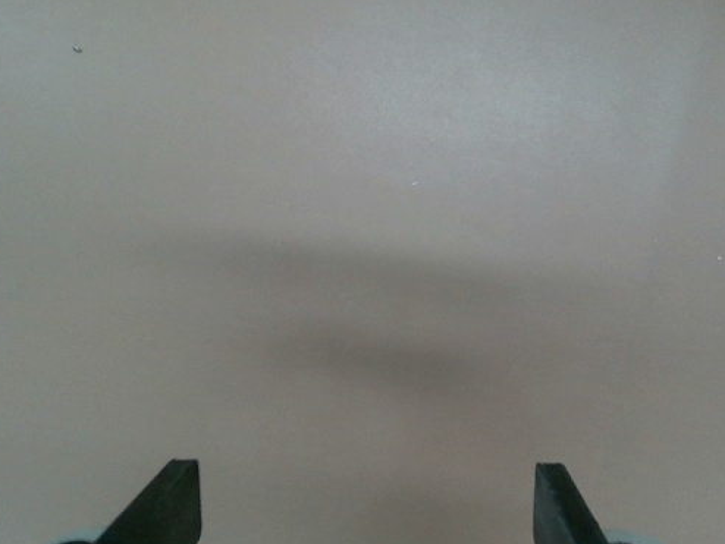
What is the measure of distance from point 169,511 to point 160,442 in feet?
1.489

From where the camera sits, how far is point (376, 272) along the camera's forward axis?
50.2 cm

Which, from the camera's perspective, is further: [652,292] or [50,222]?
[50,222]

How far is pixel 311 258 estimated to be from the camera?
50.6 cm

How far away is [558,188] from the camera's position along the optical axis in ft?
1.547

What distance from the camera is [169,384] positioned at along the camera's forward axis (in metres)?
0.542

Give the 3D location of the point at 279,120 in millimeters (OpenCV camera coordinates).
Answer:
(-70, -129, 488)

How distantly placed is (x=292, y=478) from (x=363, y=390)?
11.2cm

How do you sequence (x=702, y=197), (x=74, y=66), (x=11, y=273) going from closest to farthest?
(x=702, y=197), (x=74, y=66), (x=11, y=273)

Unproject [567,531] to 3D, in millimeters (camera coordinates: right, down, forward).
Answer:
(42, 54, 115)

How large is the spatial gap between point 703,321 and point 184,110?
48.8cm

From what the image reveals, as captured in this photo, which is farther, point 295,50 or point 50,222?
point 50,222

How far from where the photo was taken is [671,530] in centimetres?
51.5

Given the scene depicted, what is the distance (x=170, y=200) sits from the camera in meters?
0.511

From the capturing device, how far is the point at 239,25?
1.565 feet

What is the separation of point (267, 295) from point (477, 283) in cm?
18.7

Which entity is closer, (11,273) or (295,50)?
(295,50)

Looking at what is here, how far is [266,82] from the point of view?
1.585 feet

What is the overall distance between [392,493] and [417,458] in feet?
0.141

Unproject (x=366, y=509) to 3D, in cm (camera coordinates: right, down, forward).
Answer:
(0.4, 22.5, 54.4)

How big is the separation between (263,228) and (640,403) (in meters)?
0.373

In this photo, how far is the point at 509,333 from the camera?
0.499m

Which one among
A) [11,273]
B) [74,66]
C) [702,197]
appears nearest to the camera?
[702,197]
